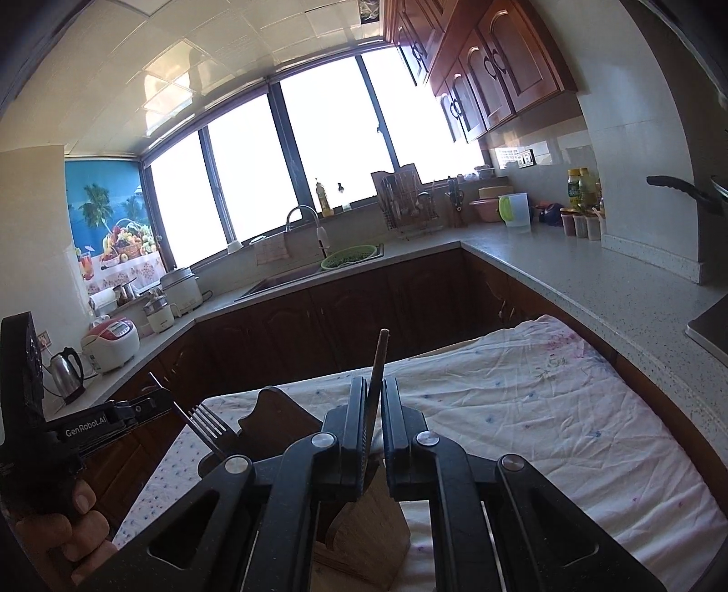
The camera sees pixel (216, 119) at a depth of 1.54 metres.
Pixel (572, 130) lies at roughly 0.70 metres from the camera.
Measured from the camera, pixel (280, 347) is 1.35 metres away.
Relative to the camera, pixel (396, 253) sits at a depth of 1.22 metres.
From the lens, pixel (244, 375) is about 1.43 metres away.
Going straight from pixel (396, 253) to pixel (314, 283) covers 0.39 metres.
